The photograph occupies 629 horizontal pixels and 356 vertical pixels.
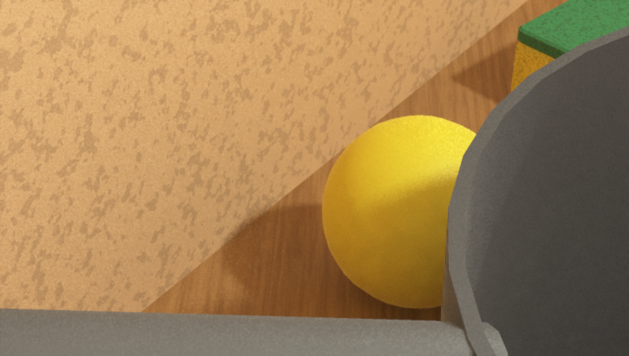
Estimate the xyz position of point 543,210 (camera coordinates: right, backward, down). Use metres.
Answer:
(0.054, -0.295, 0.008)

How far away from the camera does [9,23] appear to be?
28.8cm

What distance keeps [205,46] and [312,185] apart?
0.090 m

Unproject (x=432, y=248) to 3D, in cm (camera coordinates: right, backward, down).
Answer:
(3.2, -34.6, 1.9)

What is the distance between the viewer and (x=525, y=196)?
0.285 metres

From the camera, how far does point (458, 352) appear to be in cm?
20.2

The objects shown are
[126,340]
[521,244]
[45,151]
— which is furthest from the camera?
[45,151]

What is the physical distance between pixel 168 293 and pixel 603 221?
137mm

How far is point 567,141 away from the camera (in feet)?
0.949

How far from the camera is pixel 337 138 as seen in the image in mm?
441

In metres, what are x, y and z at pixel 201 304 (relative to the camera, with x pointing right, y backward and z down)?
(-0.034, -0.380, 0.038)

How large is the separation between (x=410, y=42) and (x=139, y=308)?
0.494 ft

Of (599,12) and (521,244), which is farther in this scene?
(599,12)

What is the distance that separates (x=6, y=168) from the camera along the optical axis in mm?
305

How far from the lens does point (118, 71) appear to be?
327 millimetres

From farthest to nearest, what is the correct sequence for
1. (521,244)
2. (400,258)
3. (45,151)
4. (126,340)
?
(400,258) → (45,151) → (521,244) → (126,340)

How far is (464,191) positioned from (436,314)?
0.484ft

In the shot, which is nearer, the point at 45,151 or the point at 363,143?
the point at 45,151

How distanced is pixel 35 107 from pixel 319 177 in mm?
146

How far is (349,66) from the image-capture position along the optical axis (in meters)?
0.429

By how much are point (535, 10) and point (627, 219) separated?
227 millimetres

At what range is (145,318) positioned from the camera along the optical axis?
7.64 inches
